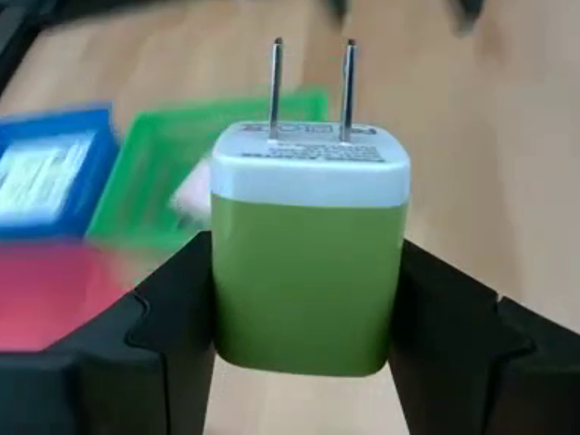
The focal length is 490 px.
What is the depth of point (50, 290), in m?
0.373
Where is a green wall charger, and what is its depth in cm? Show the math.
Pixel: (310, 262)
Opposite edges: (212, 215), (405, 215)
Apparent size = 405 - 212 = 193 px
Actual size ≈ 3.1 cm
Distance from the camera = focal length · actual size / apparent size = 490 · 3.1 / 193 = 7.9 cm
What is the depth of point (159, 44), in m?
0.541
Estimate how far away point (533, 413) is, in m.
0.051
